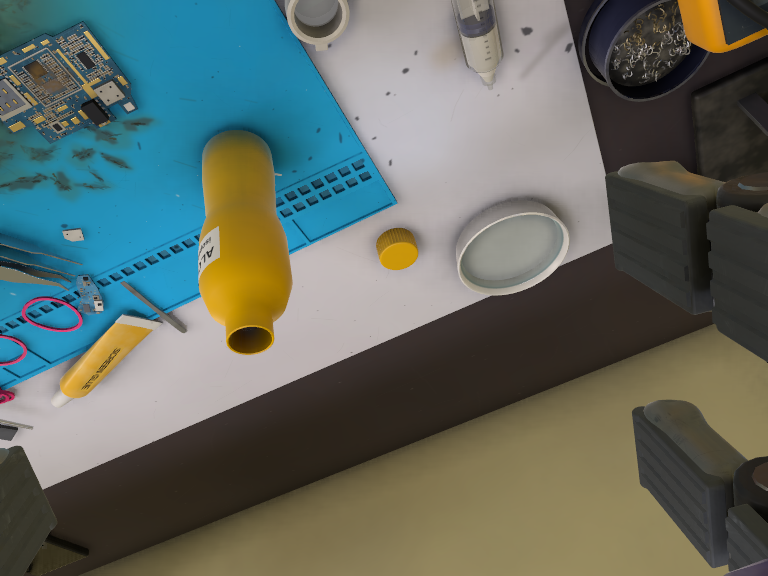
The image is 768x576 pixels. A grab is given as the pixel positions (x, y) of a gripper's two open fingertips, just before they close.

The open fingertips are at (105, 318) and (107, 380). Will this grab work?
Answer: No

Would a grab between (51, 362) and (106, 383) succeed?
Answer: Yes

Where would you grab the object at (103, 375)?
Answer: [[74, 339], [138, 360]]

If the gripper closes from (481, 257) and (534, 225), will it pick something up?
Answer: No

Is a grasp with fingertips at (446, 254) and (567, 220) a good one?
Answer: Yes

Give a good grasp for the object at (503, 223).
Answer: [[449, 266], [565, 214]]

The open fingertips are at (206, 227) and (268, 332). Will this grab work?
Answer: Yes

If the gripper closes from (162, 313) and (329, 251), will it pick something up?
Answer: Yes

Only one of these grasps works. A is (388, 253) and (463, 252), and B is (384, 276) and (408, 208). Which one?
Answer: B

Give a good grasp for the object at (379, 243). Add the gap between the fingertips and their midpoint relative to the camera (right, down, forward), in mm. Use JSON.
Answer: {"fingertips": [[361, 254], [429, 234]], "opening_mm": 49, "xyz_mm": [8, -30, 462]}

